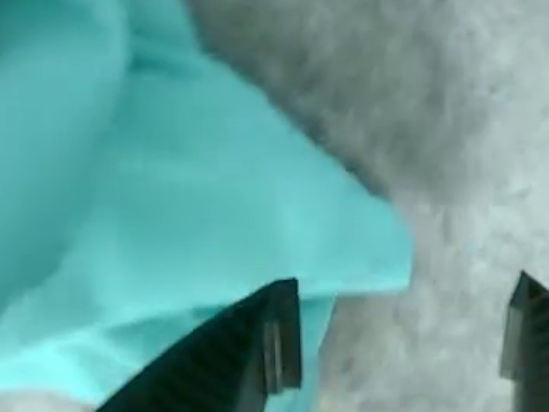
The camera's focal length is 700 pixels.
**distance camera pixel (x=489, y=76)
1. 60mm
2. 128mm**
2

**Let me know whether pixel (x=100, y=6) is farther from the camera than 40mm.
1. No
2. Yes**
2

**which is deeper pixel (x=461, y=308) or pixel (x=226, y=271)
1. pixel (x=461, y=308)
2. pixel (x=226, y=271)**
1

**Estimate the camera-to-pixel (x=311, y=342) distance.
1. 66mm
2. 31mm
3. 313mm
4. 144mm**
4

